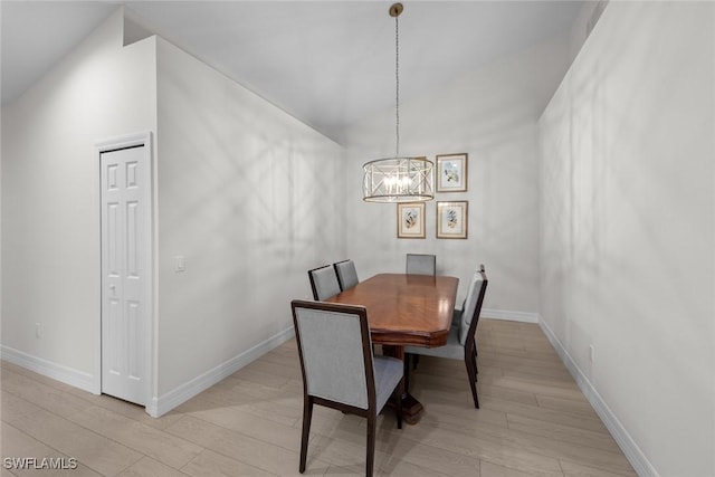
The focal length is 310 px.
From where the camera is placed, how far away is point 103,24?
2367mm

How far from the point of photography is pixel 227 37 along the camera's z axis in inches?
108

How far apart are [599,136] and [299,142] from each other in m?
2.98

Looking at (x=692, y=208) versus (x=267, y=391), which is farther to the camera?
(x=267, y=391)

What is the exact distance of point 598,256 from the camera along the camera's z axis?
218cm

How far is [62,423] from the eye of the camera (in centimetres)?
204

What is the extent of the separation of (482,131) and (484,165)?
19.4 inches

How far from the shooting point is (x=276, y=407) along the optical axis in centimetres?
224

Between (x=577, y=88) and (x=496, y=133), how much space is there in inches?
68.1

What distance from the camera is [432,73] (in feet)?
13.8

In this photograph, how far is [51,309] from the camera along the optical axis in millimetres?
2684

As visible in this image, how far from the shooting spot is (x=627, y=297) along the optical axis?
5.79 ft

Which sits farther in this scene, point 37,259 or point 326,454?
point 37,259

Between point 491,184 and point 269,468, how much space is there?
161 inches

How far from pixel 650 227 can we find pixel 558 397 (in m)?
1.50

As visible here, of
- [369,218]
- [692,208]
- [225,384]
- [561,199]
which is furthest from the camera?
[369,218]

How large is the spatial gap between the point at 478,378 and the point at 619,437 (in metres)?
0.97

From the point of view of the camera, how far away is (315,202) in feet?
13.9

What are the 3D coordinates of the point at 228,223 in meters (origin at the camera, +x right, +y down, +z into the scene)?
(-1.15, -0.13, 2.74)

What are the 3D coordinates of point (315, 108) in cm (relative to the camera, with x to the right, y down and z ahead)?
(-60, -184, 437)

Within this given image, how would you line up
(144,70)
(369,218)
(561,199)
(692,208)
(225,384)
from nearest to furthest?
(692,208) < (144,70) < (225,384) < (561,199) < (369,218)

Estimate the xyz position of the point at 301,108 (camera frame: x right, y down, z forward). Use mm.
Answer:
(-778, -1788, 4242)

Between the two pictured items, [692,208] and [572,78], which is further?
[572,78]
